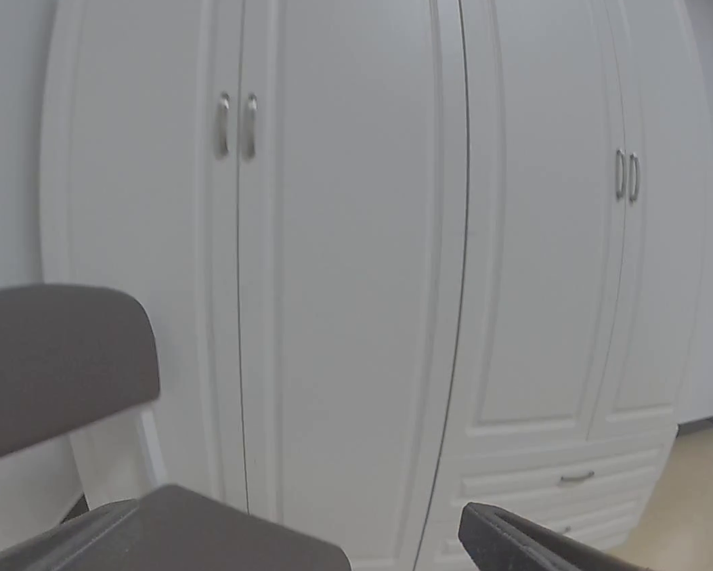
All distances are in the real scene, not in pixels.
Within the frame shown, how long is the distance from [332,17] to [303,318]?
54.1 cm

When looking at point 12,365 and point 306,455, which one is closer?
point 12,365

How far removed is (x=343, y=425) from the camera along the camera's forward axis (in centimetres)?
63.3

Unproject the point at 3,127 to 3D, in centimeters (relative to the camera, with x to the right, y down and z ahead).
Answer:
(-81.2, -42.2, 55.2)

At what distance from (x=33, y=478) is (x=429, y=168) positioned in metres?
1.18

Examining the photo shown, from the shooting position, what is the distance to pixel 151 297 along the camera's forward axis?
1.817 feet

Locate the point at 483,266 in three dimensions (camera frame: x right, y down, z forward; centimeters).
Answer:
(23.5, -3.8, 64.4)

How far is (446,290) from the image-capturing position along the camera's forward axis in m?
0.64

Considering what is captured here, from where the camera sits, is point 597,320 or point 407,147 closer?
point 407,147

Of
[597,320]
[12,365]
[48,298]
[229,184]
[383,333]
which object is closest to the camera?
[12,365]

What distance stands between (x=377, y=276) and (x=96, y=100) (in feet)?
1.99

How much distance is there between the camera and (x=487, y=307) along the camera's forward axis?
2.145 feet

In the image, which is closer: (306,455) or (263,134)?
(263,134)

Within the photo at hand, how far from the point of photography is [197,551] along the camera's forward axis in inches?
14.24

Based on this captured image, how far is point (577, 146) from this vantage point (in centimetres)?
65.4

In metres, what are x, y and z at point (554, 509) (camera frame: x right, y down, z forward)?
(0.535, 0.550, 0.746)

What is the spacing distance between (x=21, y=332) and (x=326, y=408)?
1.670 ft

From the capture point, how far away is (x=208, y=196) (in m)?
0.56

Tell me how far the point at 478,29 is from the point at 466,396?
2.329 ft

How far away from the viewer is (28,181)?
0.66 meters

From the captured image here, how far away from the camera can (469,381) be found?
664mm

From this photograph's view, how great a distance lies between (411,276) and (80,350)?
0.54m

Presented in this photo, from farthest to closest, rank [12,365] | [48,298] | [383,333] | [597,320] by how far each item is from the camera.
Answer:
1. [597,320]
2. [383,333]
3. [48,298]
4. [12,365]
